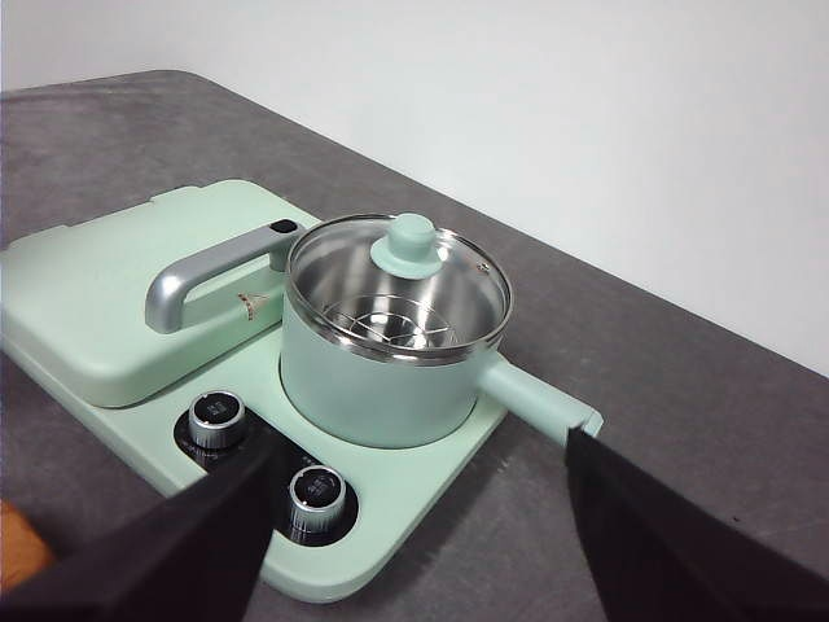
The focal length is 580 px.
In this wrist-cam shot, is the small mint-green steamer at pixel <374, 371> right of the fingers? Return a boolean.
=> false
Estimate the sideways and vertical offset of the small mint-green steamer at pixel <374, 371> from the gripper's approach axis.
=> left by 3.1 centimetres, down by 9.1 centimetres
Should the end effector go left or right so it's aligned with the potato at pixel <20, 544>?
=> left
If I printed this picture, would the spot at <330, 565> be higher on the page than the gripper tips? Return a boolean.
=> false
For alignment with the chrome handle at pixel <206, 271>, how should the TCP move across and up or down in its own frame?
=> left by 14.9 centimetres, down by 4.8 centimetres
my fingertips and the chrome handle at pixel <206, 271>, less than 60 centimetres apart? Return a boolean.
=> true
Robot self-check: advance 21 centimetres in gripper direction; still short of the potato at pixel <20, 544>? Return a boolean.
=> false
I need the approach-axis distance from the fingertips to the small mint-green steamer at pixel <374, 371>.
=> approximately 21.1 centimetres
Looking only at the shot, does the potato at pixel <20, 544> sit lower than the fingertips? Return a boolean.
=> true
